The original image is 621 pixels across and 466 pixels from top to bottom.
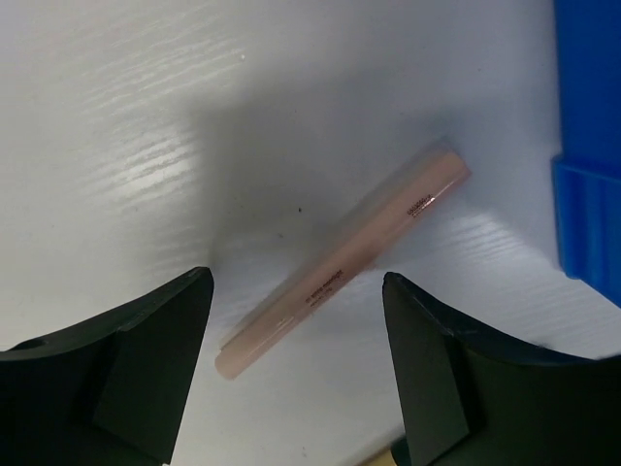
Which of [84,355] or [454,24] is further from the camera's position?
[454,24]

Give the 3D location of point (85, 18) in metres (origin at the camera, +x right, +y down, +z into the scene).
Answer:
(-0.071, -0.069, 0.119)

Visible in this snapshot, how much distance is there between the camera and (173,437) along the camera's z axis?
112mm

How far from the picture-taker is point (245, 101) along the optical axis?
0.130 metres

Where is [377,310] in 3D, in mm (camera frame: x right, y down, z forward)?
(29, 32, 165)

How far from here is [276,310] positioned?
0.535 ft

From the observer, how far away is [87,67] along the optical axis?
124 mm

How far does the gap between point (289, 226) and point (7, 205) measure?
4.14 inches

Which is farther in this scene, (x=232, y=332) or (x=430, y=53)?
(x=232, y=332)

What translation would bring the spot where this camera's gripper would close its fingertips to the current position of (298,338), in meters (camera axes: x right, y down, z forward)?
(0.001, 0.028, 0.020)

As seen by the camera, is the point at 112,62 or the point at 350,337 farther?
the point at 350,337

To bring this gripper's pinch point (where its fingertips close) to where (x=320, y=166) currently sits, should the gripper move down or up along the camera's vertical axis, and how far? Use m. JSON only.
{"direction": "up", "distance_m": 0.042}

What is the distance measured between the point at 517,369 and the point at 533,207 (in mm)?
116

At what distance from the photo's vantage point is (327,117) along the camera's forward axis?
5.27 inches

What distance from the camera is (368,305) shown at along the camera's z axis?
16.4cm

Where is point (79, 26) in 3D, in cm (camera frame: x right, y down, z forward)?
(-7.3, -6.6, 11.9)

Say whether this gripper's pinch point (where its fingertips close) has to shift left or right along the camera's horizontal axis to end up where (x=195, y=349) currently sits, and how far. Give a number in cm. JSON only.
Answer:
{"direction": "left", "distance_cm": 3.4}

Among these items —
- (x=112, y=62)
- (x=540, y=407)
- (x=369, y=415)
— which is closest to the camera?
(x=540, y=407)

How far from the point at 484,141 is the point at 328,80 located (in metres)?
0.061

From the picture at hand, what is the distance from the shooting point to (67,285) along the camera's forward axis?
154 mm

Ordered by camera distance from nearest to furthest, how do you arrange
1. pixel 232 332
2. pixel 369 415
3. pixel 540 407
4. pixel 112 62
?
pixel 540 407 < pixel 112 62 < pixel 232 332 < pixel 369 415

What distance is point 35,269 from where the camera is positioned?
0.494 feet

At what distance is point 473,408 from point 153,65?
132 mm

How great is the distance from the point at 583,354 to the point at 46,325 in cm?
24.5

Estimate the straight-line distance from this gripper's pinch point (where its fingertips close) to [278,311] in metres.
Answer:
0.022

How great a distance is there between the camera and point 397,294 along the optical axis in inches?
5.00

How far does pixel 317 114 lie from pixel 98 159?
0.080 m
